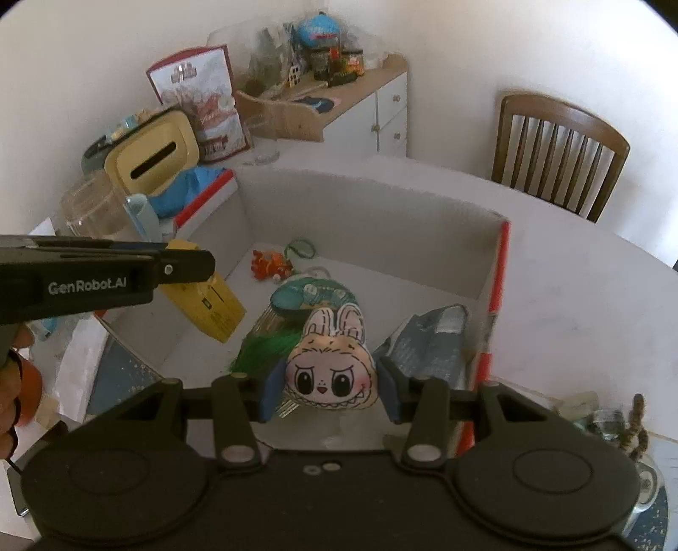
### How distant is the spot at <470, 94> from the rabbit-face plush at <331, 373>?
I get 1.083 meters.

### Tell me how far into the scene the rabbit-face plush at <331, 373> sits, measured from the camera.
I'd estimate 0.124 meters.

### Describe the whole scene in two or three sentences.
A black gripper holds a small toy with a rabbit-eared cartoon face above an open white box with red edges. The box sits on a pale table and has several items inside, with containers and bags around it. A wooden chair and a cabinet topped with clutter stand against the pale walls behind.

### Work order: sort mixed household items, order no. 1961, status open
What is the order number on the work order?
1961

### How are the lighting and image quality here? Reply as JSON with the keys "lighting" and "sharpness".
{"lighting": "indoor, brighter toward the right-hand wall", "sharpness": "somewhat soft and grainy"}

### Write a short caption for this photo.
Gripper holding a toy over an open box

